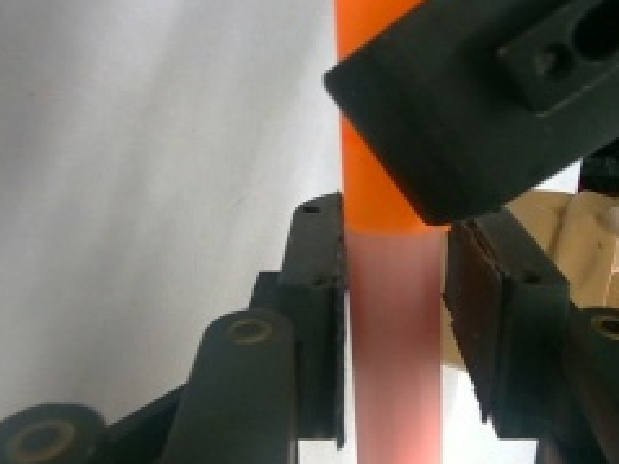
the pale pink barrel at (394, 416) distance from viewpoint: 8.1 cm
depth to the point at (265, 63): 14.9 cm
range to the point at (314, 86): 16.7 cm
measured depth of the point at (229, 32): 13.7 cm
